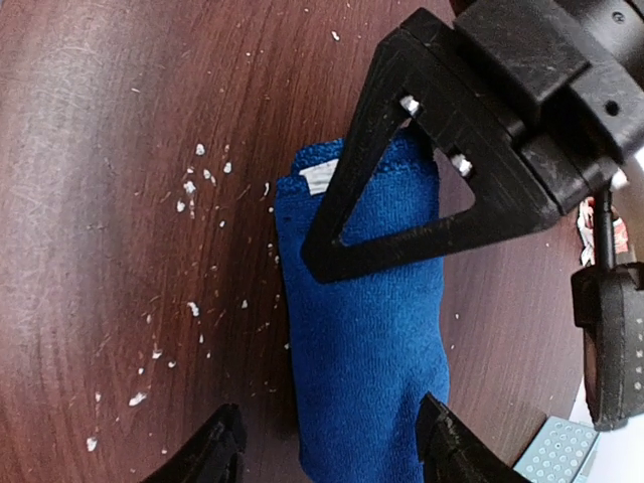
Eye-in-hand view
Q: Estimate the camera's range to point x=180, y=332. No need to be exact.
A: Point x=180, y=332 sits about 123 millimeters away.
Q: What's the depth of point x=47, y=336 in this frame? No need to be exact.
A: It's 95 millimeters away.
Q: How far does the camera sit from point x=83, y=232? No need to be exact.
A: About 102 millimeters from the camera.
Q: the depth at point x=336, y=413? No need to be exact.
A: Its depth is about 114 millimeters.
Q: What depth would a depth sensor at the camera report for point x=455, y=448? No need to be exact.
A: 66 millimeters.
